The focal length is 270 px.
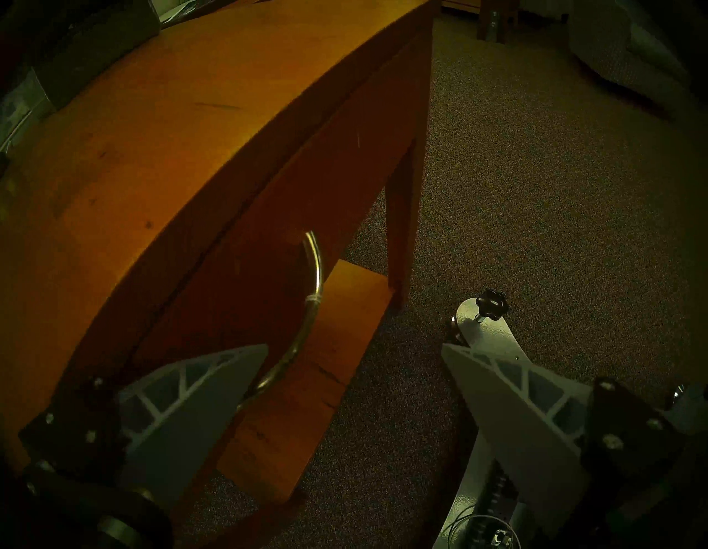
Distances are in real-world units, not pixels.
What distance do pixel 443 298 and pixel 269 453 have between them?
52.6 centimetres

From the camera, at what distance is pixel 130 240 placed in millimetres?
69

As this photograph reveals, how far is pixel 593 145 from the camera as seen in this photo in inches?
35.82

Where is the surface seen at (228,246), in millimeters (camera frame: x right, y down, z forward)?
(-45, -10, 94)

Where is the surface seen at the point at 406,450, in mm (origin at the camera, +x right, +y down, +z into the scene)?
(113, 369, 535)

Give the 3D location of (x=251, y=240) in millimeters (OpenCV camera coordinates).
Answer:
(-40, -14, 104)

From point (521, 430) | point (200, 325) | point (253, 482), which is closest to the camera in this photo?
point (521, 430)

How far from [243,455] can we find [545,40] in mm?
2860

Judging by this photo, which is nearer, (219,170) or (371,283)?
(219,170)

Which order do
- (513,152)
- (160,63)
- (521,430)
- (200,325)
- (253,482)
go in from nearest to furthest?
(521,430) < (200,325) < (160,63) < (253,482) < (513,152)

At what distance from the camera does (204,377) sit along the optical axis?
7.4 centimetres

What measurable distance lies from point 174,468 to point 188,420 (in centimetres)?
1.3

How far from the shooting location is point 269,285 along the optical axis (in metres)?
0.128

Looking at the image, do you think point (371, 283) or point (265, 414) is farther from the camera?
point (371, 283)

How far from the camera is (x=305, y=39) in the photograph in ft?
0.426

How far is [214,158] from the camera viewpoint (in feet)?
0.268

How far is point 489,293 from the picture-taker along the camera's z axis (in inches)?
19.67

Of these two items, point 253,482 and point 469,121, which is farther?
point 469,121

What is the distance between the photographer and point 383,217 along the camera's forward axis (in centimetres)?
83.8

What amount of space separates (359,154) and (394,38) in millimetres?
74

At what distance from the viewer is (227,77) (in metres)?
0.116

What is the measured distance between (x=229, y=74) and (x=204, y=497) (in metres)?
0.788

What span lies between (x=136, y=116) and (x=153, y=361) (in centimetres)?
12.7
